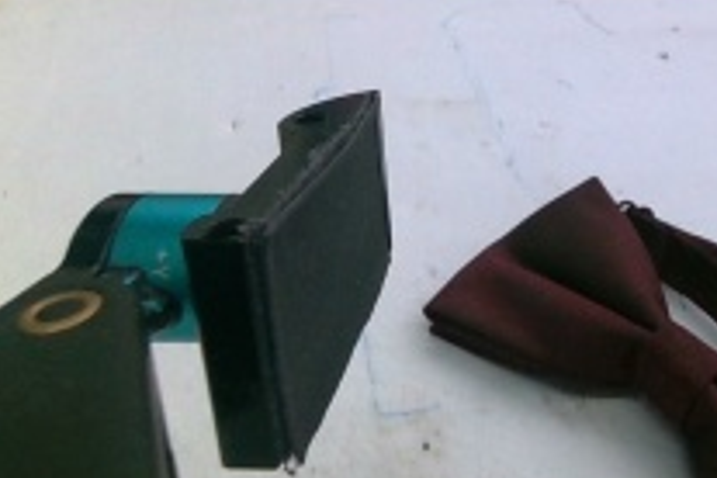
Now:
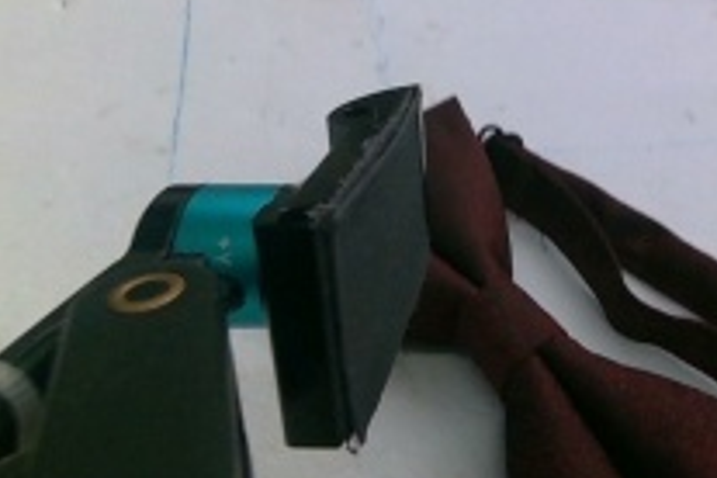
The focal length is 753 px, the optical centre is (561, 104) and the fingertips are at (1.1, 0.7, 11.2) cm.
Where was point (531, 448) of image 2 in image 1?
out of view
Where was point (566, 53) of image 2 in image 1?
[667, 140]
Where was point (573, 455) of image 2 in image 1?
out of view
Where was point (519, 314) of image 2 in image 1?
[691, 350]
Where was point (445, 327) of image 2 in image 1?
[625, 368]
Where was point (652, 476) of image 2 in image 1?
out of view
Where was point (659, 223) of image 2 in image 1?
out of view
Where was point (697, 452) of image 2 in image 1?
out of view
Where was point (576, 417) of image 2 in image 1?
out of view
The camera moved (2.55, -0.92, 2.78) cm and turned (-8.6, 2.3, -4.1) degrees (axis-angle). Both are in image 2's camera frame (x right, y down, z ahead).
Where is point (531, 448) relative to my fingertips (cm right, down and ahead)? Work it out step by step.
In image 1: out of view, so can't triangulate
Estimated depth ~ 12.5 cm
Right of the camera = (x - centre x) * depth / focal length = (531 - 561) * 12.5 / 753 = -0.5 cm
Down from the camera = (y - centre y) * depth / focal length = (448 - 104) * 12.5 / 753 = 5.7 cm
Offset = (right, down, depth) - fingertips = (-0.5, 5.7, 12.5) - (1.1, 0.7, 11.2) = (-1.6, 5.0, 1.3) cm
Would the fingertips close on that exact spot? no
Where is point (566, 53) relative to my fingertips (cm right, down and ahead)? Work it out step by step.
In image 1: (667, 140)
Lens distortion: small
With the camera's turn undone = (667, 140) rotated by (8.6, -2.3, 4.1) degrees = (638, 33)
Disparity in x = 638 - 566 = 72 px
Pixels from centre = 638 - 561 = 77 px
Depth = (focal length * move right - pixels from centre * move ahead) / disparity = (753 * 2.55 - 77 * 2.78) / 72 = (1920.15 - 214.06) / 72 = 1706.09 / 72 = 23.7 cm
Right of the camera = (x - centre x) * depth / focal length = (566 - 561) * 23.7 / 753 = 0.2 cm
Down from the camera = (y - centre y) * depth / focal length = (53 - 104) * 23.7 / 753 = -1.6 cm
Offset = (right, down, depth) - fingertips = (0.2, -1.6, 23.7) - (1.1, 0.7, 11.2) = (-0.9, -2.3, 12.5) cm
Would the fingertips close on that exact spot? no
